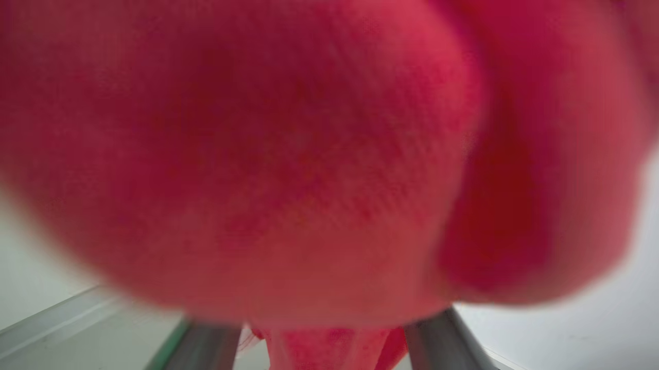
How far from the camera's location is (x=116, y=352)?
0.595 metres

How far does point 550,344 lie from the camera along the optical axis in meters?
0.458

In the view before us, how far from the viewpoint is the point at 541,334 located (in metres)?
0.464

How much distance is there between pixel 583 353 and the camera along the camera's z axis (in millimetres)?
425

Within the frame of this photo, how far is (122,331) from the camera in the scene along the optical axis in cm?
63.5

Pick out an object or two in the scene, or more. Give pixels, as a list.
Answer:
- blurred red cloth [288, 154]

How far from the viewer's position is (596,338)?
40.2 centimetres

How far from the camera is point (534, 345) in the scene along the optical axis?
0.481 meters
